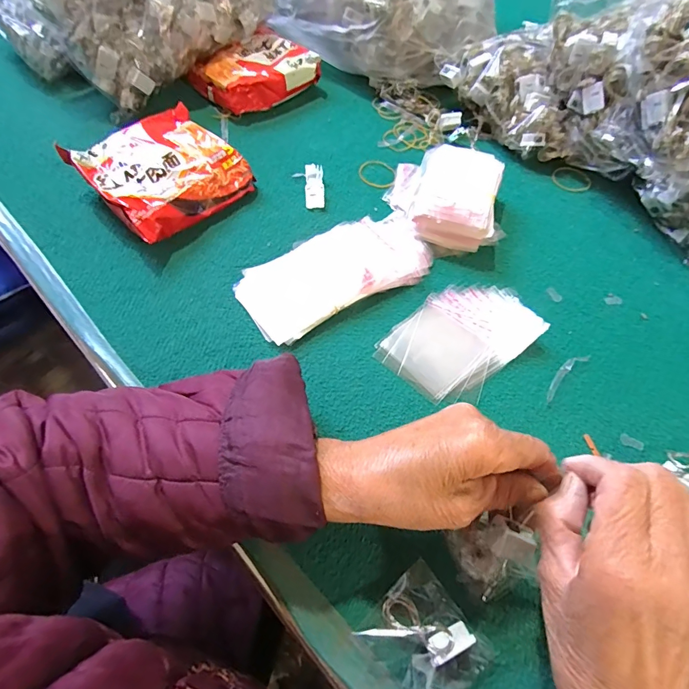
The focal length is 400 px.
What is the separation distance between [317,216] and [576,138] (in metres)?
0.319

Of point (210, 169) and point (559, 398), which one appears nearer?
point (559, 398)

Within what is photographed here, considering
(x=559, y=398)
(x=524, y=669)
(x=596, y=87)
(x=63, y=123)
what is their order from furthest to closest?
1. (x=63, y=123)
2. (x=596, y=87)
3. (x=559, y=398)
4. (x=524, y=669)

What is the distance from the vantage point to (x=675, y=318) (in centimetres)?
38.9

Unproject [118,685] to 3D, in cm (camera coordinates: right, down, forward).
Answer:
(-8.3, 12.5, 14.9)

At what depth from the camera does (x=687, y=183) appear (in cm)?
39.6

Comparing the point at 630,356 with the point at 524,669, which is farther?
the point at 630,356

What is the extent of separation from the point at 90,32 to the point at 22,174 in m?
0.172

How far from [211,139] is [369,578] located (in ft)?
1.446

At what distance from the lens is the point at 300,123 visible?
51.3 centimetres

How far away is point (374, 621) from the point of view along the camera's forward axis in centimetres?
25.2

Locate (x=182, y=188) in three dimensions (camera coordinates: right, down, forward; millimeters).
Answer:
(-158, -152, 393)

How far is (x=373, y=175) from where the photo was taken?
46.5 centimetres

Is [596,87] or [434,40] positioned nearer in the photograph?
[596,87]

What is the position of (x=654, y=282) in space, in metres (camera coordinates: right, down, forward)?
(0.315, -0.063, 0.410)

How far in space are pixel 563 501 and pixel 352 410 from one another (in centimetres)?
15.8

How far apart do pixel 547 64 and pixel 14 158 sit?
61.8 cm

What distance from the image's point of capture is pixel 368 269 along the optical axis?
375 mm

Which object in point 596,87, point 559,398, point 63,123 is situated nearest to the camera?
point 559,398

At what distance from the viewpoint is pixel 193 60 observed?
50.1cm

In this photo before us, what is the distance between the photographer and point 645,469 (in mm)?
195

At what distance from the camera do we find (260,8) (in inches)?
20.46

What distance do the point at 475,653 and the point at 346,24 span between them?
656 mm
